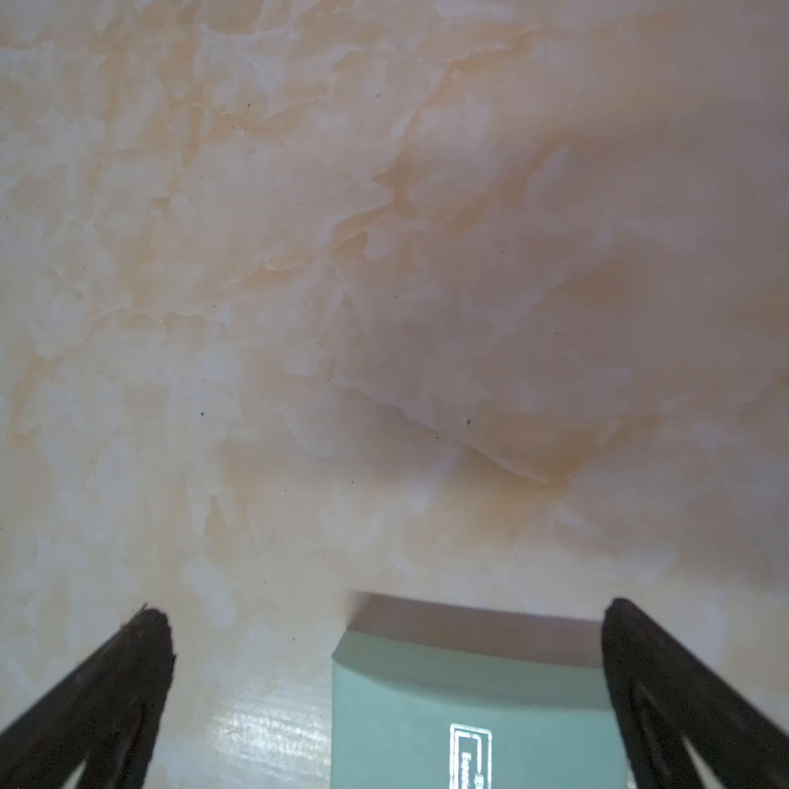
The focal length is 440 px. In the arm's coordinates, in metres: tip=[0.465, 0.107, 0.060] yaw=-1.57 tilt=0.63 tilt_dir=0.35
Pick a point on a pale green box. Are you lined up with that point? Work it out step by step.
Pale green box: at (448, 718)
Going straight down, the gripper lands at: (425, 570)
Gap right in the image ≈ 0.009 m
Gap up in the image ≈ -0.031 m
Image right, in the arm's axes = (cos(yaw), sin(yaw)) = (cos(-1.57), sin(-1.57)) = (0.001, -1.000)
Image up, in the arm's axes = (-sin(yaw), cos(yaw)) = (1.000, 0.001)
Move = gap right · image right + gap up · image up = 0.009 · (0.001, -1.000) + (-0.031) · (1.000, 0.001) = (-0.031, -0.009) m
Target = tip + move = (0.465, 0.107) + (-0.031, -0.009) = (0.434, 0.098) m
Distance to move = √((-0.031)² + (-0.009)²) = 0.032 m
Lined up (within 0.02 m)? 0.032 ≥ 0.02, so no
